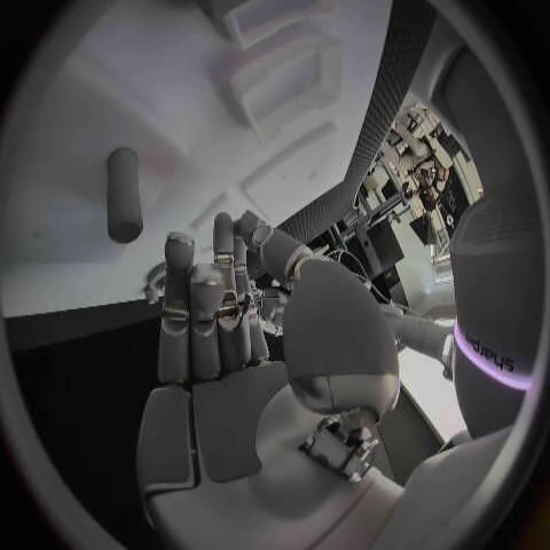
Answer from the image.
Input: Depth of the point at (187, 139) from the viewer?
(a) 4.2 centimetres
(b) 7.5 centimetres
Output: b
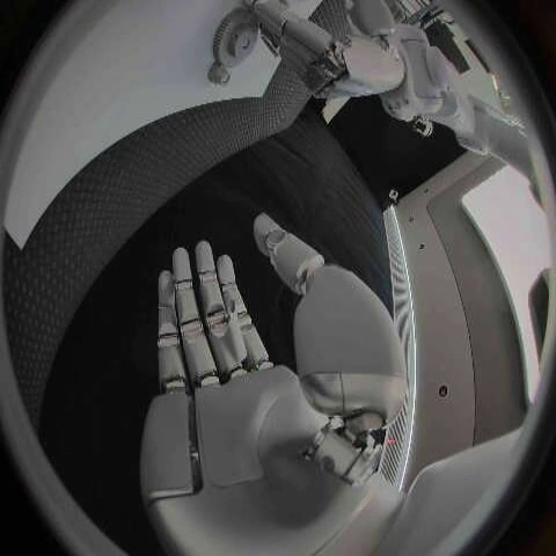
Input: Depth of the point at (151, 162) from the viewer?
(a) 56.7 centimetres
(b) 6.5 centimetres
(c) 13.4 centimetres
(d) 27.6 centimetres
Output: c
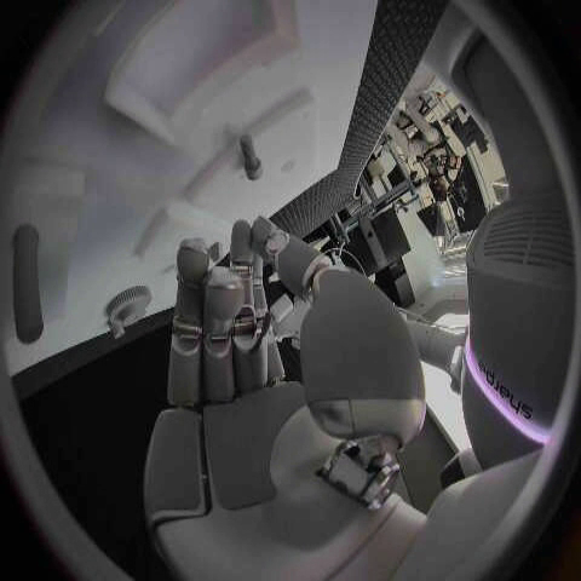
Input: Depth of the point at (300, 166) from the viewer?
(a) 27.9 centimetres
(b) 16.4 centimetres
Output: b
